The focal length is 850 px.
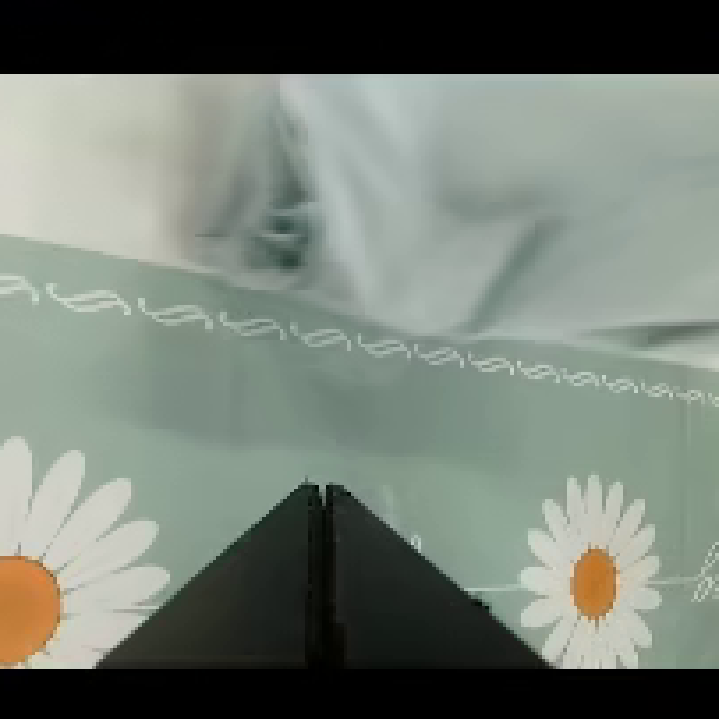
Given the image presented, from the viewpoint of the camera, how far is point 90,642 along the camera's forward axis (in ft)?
0.98

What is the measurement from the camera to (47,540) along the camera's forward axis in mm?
294

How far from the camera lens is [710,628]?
52.1cm

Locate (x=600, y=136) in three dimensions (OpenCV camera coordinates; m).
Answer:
(0.137, -0.127, 0.492)

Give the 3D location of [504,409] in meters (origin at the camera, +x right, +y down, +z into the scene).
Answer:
(0.073, 0.025, 0.433)

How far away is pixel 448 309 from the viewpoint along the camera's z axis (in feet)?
1.36

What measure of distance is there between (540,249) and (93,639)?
11.57 inches

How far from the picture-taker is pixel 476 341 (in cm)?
42.5

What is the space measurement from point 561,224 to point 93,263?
26.2 centimetres

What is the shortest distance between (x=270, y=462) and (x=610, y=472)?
219mm

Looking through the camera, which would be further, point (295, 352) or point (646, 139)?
point (646, 139)

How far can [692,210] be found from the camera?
540 mm

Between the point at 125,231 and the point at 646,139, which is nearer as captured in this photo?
the point at 125,231

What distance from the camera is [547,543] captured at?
44.3 cm

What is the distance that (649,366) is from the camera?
0.51m

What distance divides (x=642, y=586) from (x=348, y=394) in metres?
0.23

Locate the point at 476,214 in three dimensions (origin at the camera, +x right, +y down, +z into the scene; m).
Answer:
(0.059, -0.073, 0.431)

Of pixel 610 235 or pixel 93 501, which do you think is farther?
pixel 610 235

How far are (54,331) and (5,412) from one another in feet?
0.11

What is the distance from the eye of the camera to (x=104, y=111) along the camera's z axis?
319 mm

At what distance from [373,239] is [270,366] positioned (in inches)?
3.21
